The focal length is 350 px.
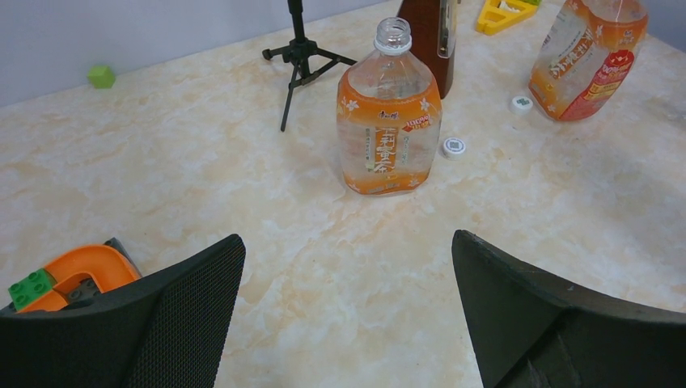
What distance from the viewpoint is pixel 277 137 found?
48.6cm

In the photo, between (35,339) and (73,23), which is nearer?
(35,339)

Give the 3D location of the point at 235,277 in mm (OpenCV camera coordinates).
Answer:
(-41, 30, 126)

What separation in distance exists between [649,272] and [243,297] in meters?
0.423

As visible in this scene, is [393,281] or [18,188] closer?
[393,281]

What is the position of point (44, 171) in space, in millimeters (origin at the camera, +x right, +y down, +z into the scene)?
(-405, -30, 460)

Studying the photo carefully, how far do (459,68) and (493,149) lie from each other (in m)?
0.180

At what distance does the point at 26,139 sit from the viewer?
49.6 cm

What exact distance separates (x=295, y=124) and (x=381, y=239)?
8.53 inches

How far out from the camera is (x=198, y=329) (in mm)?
98

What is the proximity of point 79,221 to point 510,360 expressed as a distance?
0.487m

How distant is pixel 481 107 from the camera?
0.513 metres

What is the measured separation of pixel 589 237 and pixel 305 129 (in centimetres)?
37.5

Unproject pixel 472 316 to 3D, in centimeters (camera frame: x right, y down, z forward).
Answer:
(4.2, 4.2, 11.8)

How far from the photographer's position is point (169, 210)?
42.0 centimetres

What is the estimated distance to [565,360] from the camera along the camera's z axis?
0.068m

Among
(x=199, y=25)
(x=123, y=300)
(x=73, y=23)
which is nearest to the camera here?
(x=123, y=300)

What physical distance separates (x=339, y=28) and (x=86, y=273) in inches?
21.64

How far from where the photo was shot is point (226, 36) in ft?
2.028

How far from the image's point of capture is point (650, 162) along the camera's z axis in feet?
1.469

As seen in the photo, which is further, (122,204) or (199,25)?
(199,25)

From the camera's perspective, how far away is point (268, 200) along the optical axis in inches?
16.74

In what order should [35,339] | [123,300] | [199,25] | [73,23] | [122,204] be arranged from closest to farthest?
[35,339] → [123,300] → [122,204] → [73,23] → [199,25]
